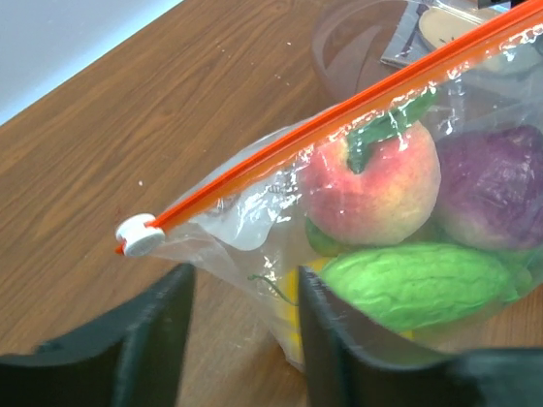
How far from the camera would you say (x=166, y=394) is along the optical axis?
10.3 cm

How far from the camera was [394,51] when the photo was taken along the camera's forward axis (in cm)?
63.0

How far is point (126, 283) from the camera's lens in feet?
1.183

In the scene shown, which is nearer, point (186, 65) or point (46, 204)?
point (46, 204)

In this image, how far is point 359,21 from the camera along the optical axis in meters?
0.542

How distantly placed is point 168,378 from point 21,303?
0.312 m

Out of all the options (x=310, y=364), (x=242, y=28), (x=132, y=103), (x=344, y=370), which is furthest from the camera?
(x=242, y=28)

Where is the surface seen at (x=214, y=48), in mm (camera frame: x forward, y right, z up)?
(600, -90, 244)

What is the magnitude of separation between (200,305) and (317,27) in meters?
0.359

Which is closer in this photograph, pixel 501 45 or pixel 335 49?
pixel 501 45

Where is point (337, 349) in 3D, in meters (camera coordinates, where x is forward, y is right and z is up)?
(0.075, 0.013, -0.029)

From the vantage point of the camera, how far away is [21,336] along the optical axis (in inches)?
12.73

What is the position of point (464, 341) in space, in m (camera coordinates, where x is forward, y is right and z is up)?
(0.354, 0.183, -0.131)

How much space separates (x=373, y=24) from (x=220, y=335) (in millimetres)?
504

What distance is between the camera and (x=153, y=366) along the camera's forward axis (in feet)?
0.298

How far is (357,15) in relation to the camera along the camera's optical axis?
1.733 ft

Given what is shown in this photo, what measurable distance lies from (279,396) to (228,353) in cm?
5.7

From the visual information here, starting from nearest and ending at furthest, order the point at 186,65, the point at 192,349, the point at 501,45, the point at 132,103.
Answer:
the point at 501,45
the point at 192,349
the point at 132,103
the point at 186,65

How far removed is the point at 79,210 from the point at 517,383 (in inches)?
17.20

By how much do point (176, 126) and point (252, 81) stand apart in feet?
0.462

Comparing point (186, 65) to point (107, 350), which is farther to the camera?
point (186, 65)

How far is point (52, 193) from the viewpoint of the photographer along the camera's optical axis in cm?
41.4

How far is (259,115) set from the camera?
517mm
